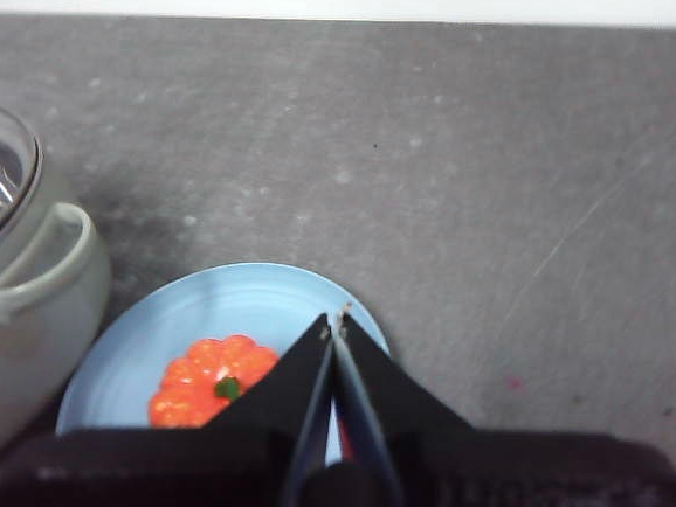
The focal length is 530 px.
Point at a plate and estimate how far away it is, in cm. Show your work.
Location: (128, 373)
Edges: (72, 379), (352, 295)
Size in the image = √((352 - 72)² + (379 - 295)²) = 292 px
True size ≈ 18.4 cm
Distance = focal length × true size / size in the image = 530 × 18.4 / 292 = 33.4 cm
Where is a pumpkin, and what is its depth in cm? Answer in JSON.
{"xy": [211, 382], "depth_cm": 28.7}
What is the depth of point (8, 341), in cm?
27.7
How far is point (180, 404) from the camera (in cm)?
27.8
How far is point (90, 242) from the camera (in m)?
0.29
